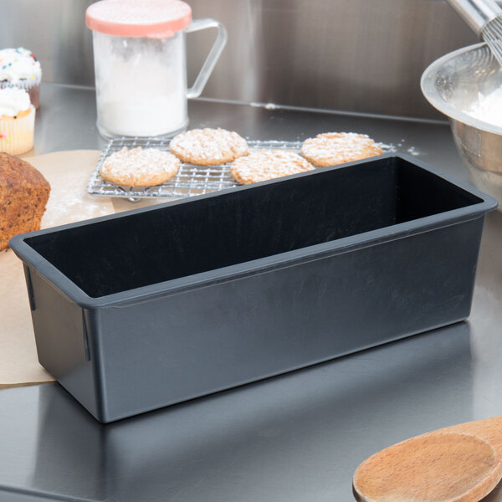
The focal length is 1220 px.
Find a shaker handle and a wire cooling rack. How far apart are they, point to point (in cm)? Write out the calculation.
Shaker handle: pixel (210, 55), depth ~ 98.9 cm
Wire cooling rack: pixel (184, 176), depth ~ 90.2 cm
Difference across the image ~ 10.5 cm
Depth difference = 98.9 - 90.2 = 8.7 cm
Straight-line distance = sqrt(difference across the image**2 + depth difference**2) = sqrt(10.5**2 + 8.7**2) = 13.6 cm
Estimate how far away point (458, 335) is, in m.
0.72
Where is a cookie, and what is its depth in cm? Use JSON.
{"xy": [339, 148], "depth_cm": 92.0}
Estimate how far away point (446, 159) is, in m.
0.94
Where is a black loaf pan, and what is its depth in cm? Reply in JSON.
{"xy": [251, 282], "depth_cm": 64.9}
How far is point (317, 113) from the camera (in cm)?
103.7
